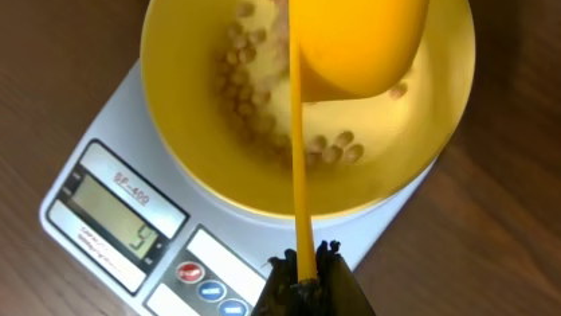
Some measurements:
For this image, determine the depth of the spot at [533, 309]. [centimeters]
21.6 centimeters

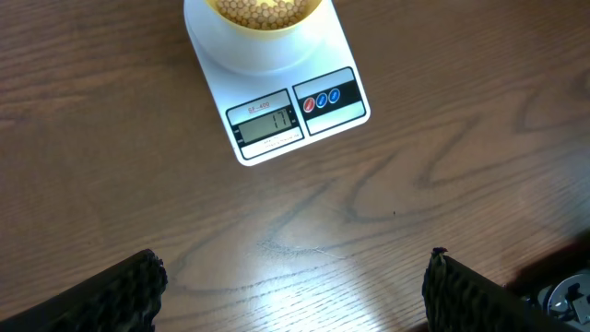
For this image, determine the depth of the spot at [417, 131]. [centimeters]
34.6 centimeters

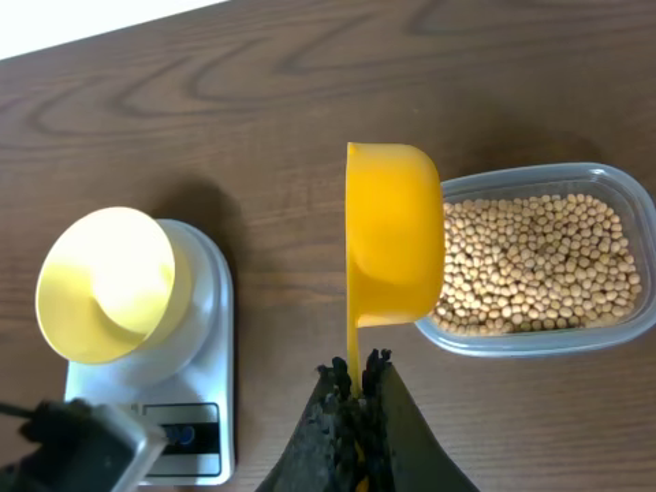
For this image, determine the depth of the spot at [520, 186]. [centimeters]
29.8 centimeters

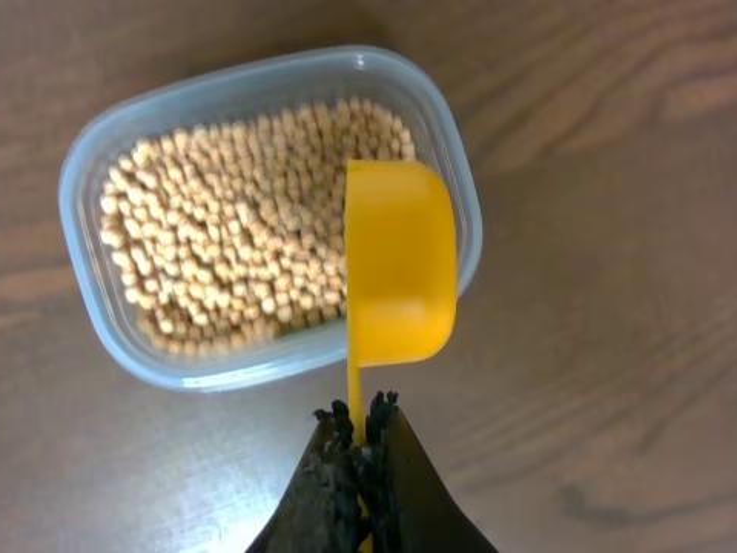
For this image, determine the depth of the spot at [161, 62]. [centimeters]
25.9 centimeters

